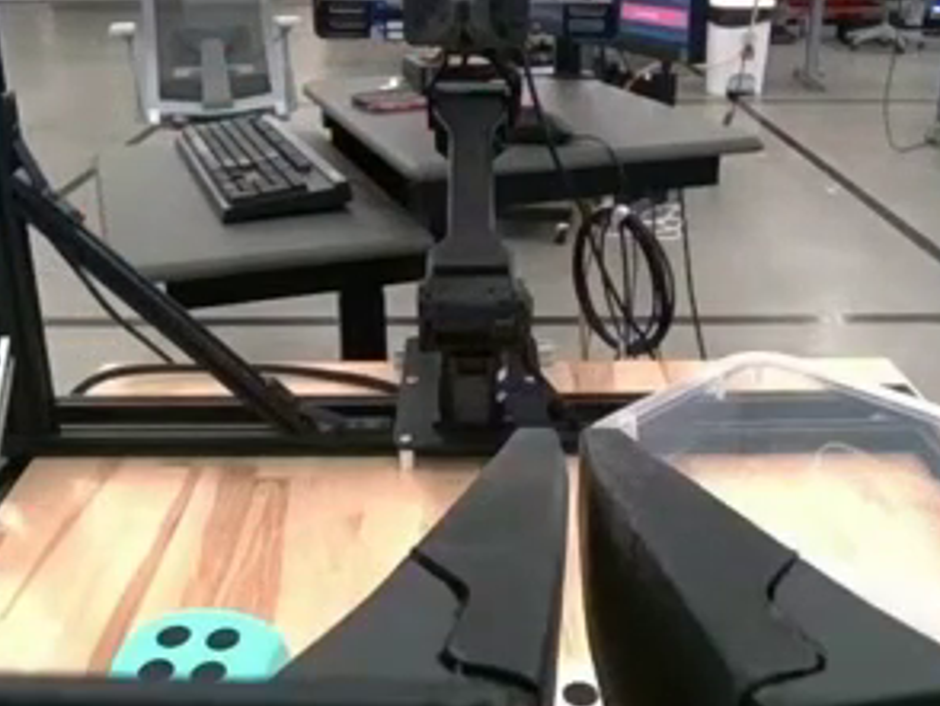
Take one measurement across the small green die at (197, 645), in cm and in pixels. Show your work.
True size ≈ 8.1 cm
Opposite edges: (123, 645), (286, 645)
Size in pixels = 286 − 123 = 163 px
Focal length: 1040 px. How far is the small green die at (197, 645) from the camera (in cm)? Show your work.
Distance = focal length × true size / size in pixels = 1040 × 8.1 / 163 = 51.7 cm
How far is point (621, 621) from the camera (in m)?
0.087
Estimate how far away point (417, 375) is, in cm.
91.3
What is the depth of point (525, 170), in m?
1.184
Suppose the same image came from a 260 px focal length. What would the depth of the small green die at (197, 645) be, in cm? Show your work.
Distance = focal length × true size / size in pixels = 260 × 8.1 / 163 = 12.9 cm
